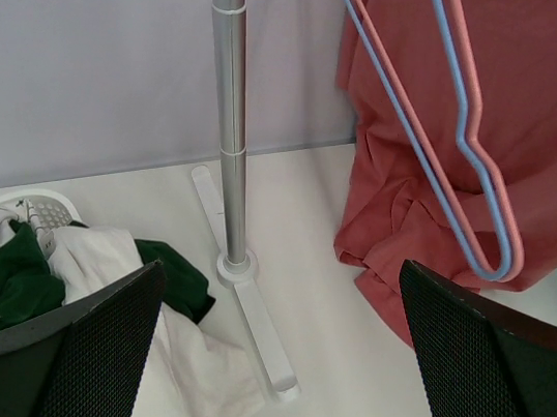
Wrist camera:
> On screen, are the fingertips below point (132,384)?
No
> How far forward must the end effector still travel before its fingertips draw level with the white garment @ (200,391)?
Approximately 62 mm
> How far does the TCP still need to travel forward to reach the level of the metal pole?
Approximately 182 mm
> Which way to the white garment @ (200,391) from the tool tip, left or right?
Left
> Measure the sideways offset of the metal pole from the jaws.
Left: 32 mm
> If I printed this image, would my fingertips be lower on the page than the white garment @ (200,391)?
No
